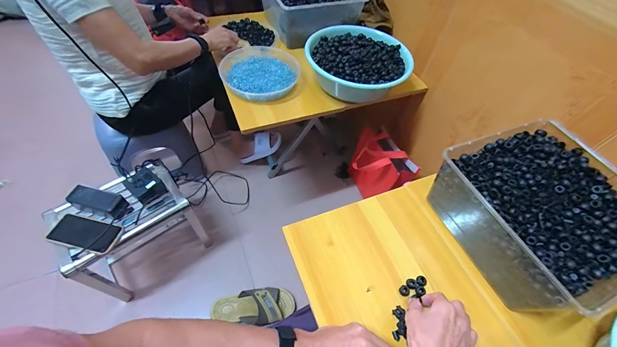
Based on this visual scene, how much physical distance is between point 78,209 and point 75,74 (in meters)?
0.317

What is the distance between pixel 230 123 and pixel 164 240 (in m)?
0.547

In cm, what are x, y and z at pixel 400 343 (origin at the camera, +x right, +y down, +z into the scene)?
(14.7, 27.0, 43.0)

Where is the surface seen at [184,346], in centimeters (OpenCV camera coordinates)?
(-14.8, 20.6, 32.3)

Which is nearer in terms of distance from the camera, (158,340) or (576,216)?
(158,340)

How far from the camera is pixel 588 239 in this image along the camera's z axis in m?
0.457

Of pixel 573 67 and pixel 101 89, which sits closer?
pixel 573 67

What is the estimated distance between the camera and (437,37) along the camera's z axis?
716 mm

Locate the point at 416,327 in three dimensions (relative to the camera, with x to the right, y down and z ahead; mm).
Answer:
(153, 219, 385)

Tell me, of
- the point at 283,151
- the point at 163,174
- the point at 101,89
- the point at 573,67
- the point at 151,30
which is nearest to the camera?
the point at 573,67

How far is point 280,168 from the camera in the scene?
110.7cm

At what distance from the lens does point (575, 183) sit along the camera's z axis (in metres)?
0.486

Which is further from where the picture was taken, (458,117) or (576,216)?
(458,117)

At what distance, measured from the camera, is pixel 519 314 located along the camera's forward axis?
18.75 inches

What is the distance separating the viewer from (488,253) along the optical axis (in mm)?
478

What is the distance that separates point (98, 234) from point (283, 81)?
586mm

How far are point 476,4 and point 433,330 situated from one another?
0.664m

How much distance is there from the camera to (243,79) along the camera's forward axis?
705 mm

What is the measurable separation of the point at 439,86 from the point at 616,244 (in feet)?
1.675

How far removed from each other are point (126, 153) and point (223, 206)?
1.149 feet

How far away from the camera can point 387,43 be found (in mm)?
751

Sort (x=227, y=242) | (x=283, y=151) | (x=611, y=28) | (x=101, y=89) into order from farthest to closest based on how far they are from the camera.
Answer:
(x=283, y=151) → (x=227, y=242) → (x=101, y=89) → (x=611, y=28)

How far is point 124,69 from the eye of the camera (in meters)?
0.631
